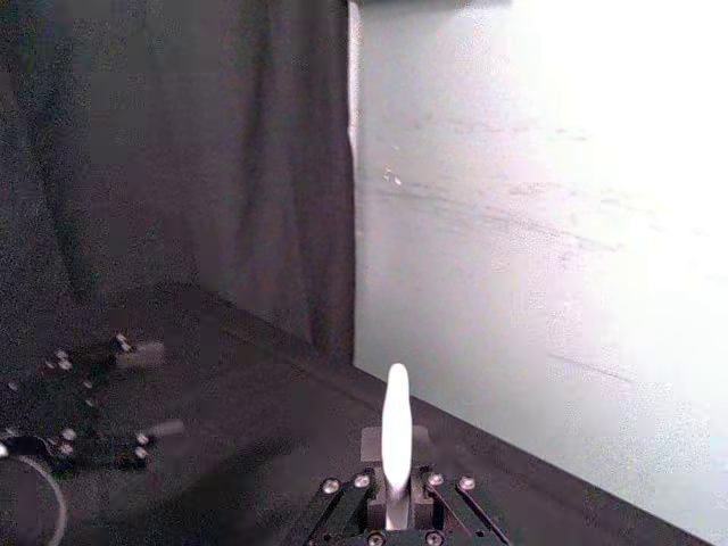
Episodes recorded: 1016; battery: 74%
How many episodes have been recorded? 1016 episodes
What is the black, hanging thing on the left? It is a dark fabric curtain.
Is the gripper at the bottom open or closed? Closed on an object
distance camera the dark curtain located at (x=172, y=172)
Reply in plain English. Depth: 29.3 in.
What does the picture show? A robot gripper holds a slim white object upright over a dark surface, with a black curtain and a scuffed white wall behind it and another gripper at the left.
